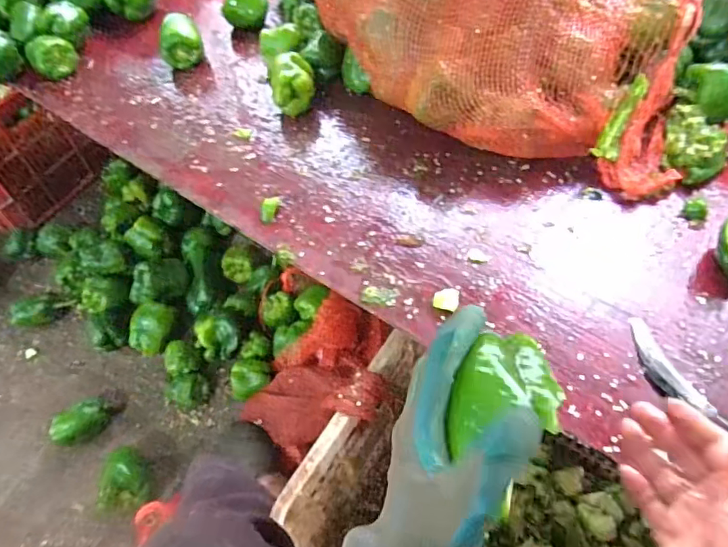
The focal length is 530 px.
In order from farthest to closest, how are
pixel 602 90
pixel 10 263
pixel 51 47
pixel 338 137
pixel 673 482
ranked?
pixel 10 263 → pixel 51 47 → pixel 338 137 → pixel 602 90 → pixel 673 482

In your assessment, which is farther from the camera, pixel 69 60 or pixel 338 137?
pixel 69 60

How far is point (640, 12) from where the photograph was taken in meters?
0.631

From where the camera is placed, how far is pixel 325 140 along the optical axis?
0.749m

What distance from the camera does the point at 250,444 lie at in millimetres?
803

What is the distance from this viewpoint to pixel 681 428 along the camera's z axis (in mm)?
385

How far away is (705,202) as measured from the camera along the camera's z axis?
619 millimetres

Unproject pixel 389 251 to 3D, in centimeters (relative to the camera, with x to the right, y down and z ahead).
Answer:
(3.1, -2.6, 62.8)

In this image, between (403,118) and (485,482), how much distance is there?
0.584 meters

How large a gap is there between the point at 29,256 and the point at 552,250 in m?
0.957

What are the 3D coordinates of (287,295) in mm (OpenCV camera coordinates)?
(-136, 39, 938)

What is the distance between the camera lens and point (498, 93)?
636 millimetres

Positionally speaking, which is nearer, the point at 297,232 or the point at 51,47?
the point at 297,232

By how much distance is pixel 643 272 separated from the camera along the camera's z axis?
578mm

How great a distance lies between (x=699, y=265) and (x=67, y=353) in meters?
0.988

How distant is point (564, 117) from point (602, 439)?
374 millimetres

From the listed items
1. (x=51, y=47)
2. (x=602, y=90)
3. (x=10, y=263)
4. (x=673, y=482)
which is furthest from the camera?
(x=10, y=263)

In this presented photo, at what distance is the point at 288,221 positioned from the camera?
66.9 centimetres

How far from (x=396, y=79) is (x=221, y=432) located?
0.603 metres

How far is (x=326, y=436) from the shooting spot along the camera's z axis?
56.8 cm

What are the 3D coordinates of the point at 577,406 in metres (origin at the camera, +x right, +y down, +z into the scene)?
(0.203, 0.126, 0.500)

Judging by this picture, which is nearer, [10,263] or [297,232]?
[297,232]

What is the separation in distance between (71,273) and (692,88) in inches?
39.98
